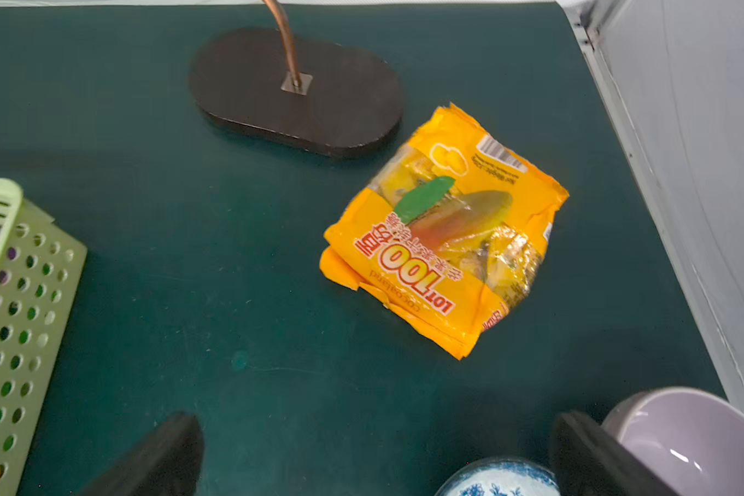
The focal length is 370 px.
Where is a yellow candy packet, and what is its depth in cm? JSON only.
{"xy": [437, 239], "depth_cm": 28.3}
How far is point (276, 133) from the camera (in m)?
0.349
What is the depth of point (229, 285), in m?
0.309
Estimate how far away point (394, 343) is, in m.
0.300
